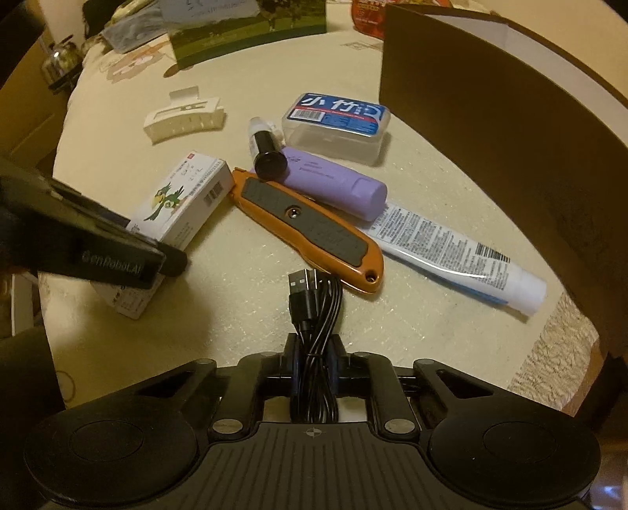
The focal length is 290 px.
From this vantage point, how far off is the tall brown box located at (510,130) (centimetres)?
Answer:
approximately 15.8 centimetres
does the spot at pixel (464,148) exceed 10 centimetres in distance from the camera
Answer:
yes
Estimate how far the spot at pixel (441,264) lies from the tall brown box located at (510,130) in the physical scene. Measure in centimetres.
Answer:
approximately 11.5 centimetres
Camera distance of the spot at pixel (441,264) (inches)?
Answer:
approximately 6.9 inches
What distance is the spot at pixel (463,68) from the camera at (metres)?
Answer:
approximately 0.159 metres
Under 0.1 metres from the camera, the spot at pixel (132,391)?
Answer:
yes
